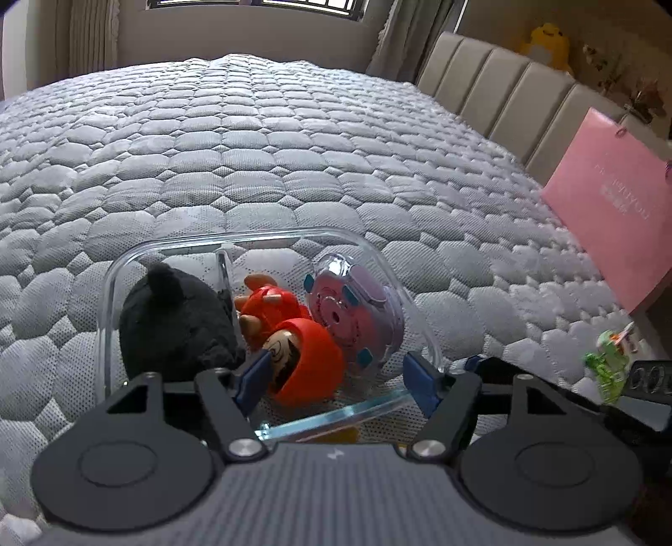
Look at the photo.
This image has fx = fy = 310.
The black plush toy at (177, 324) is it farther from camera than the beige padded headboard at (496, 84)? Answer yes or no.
no
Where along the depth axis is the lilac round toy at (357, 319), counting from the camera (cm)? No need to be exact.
19 centimetres
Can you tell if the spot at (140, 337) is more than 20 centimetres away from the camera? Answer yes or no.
no
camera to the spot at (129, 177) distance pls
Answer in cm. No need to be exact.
30 centimetres
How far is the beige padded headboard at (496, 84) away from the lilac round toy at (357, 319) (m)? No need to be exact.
1.06 metres
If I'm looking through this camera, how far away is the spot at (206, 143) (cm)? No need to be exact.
39 centimetres
